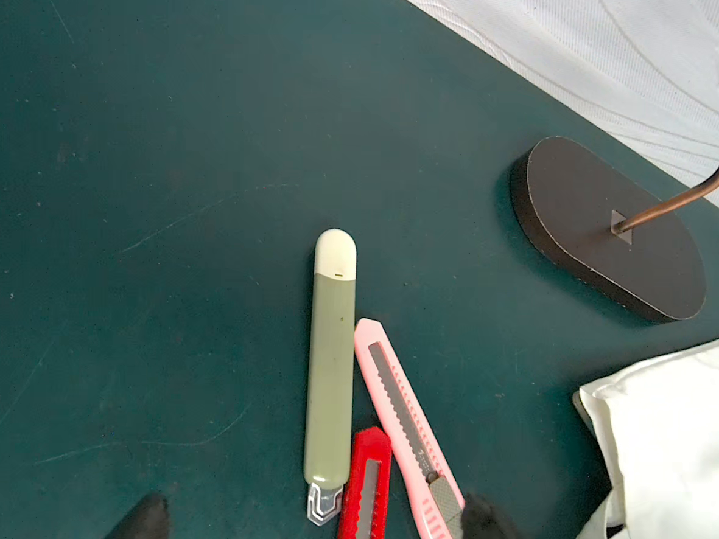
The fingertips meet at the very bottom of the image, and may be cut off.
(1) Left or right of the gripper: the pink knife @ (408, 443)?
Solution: right
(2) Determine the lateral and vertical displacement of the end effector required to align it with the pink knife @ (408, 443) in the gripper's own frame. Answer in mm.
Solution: 57 mm to the right, then 102 mm down
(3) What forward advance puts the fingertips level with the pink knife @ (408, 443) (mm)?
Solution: 123 mm
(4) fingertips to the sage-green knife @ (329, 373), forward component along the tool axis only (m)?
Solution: 0.134 m
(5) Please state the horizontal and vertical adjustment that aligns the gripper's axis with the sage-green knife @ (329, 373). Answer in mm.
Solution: 8 mm to the right, then 61 mm down
